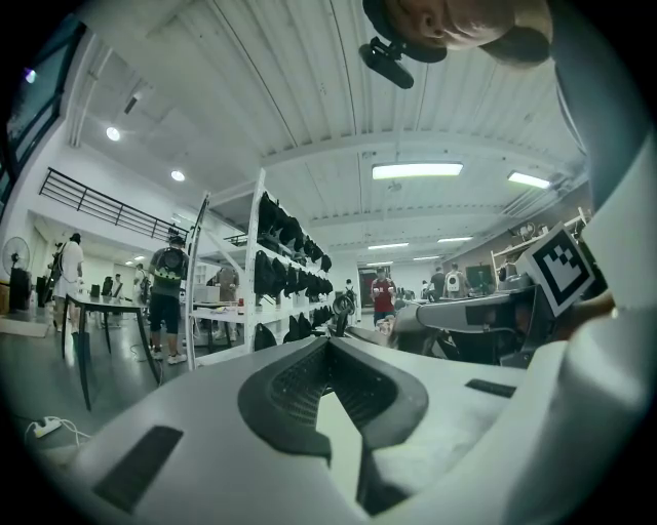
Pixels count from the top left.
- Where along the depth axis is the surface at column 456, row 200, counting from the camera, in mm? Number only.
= 2668
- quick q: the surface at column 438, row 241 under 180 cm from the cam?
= nope
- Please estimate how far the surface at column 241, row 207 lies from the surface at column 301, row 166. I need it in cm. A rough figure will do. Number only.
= 133
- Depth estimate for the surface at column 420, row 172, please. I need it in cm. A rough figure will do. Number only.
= 161
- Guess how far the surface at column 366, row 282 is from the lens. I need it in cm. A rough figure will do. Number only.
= 457
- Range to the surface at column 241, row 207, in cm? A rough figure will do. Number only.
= 113
